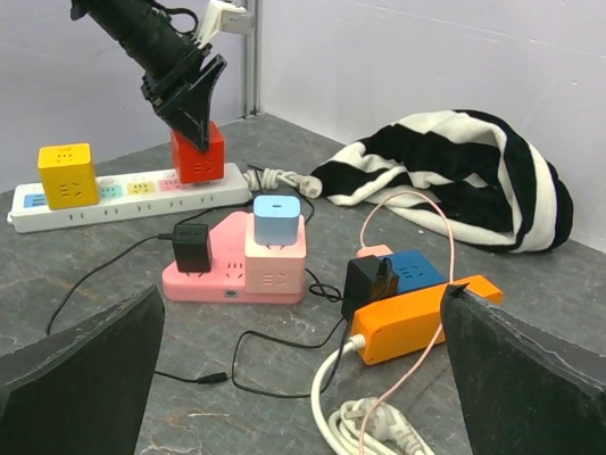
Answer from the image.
Input: Which one is more in the foreground, the point at (490, 336) or the point at (332, 131)?
Output: the point at (490, 336)
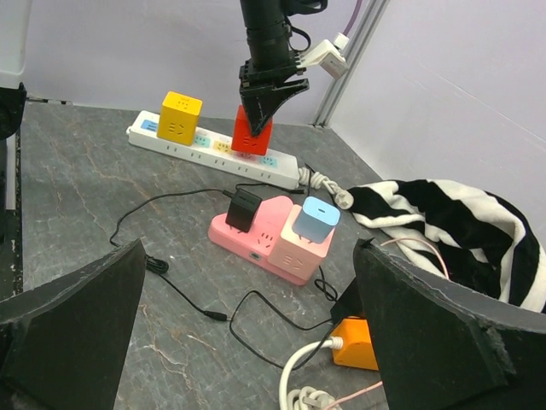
Input: Which one is more in the foreground, the point at (140, 68) or the point at (275, 94)?
Output: the point at (275, 94)
